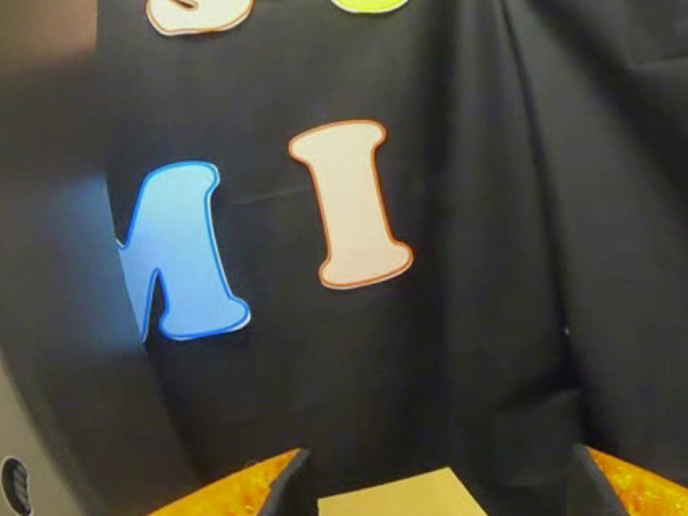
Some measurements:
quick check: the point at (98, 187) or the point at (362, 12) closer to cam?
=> Of the point at (98, 187) and the point at (362, 12), nearest the camera position is the point at (98, 187).
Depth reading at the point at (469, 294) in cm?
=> From the lens, the point at (469, 294) is about 94.3 cm away.
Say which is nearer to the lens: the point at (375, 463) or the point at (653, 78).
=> Looking at the point at (375, 463) and the point at (653, 78), the camera sits closer to the point at (653, 78).
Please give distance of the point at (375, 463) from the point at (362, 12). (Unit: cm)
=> Taking depth into account, the point at (375, 463) and the point at (362, 12) are 99.7 cm apart.
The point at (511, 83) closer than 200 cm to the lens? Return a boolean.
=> true
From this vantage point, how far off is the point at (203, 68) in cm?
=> Seen from the camera, the point at (203, 68) lies at a depth of 83.4 cm.
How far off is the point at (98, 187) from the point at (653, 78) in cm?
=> The distance of the point at (653, 78) from the point at (98, 187) is about 84.2 cm.
